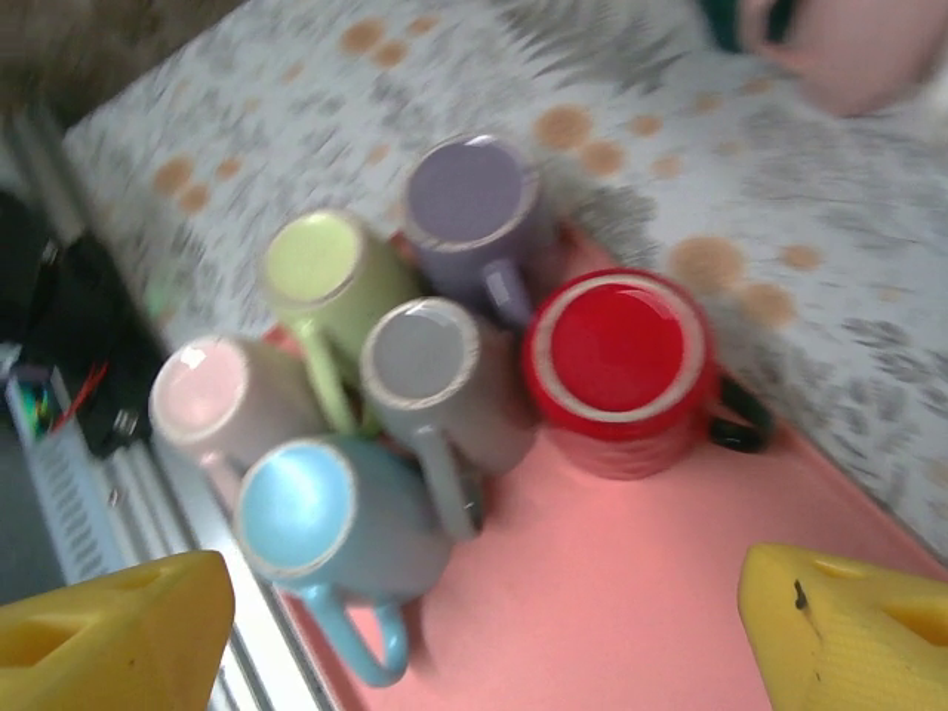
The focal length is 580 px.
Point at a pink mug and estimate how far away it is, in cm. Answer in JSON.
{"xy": [231, 399], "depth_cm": 26.7}
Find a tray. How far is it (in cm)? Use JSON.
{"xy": [590, 599], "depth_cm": 29.3}
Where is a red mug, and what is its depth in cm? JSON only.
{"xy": [627, 381], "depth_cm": 24.6}
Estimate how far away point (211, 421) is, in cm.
26.5
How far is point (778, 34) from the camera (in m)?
0.339
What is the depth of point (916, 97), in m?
0.358
